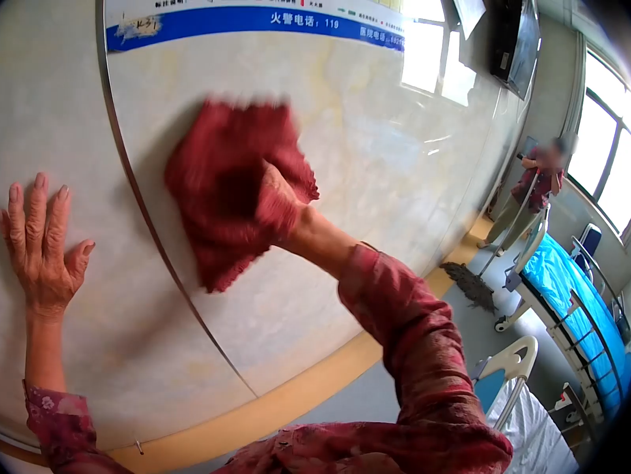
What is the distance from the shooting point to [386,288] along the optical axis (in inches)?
10.69

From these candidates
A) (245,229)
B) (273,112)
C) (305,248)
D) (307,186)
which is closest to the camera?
(273,112)

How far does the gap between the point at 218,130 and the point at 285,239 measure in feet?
0.449

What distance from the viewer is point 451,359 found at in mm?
202

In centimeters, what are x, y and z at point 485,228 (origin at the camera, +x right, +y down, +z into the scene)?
(190.5, -8.0, 222.1)

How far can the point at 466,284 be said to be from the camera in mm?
1577

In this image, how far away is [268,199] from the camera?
236 mm

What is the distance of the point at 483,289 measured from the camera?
152.5cm

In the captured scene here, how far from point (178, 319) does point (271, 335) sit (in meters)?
0.268

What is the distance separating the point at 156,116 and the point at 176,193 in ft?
0.237

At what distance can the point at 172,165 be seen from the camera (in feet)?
0.563

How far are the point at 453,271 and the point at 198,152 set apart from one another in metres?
1.920

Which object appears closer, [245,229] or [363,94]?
[245,229]

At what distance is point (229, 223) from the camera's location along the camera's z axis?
0.747 ft

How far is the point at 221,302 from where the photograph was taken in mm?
357

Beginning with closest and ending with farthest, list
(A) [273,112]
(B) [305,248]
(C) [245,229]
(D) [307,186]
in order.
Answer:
(A) [273,112], (C) [245,229], (B) [305,248], (D) [307,186]

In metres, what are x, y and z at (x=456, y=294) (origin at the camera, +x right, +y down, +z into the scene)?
(1.044, 0.422, 1.529)

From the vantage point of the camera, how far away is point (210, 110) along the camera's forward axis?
0.565ft

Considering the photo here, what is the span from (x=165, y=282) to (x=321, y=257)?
0.653 ft

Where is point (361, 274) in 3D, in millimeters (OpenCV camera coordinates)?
(54, 43, 277)

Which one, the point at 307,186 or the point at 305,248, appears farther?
the point at 307,186

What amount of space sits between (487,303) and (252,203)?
1934mm

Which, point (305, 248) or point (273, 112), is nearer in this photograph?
point (273, 112)
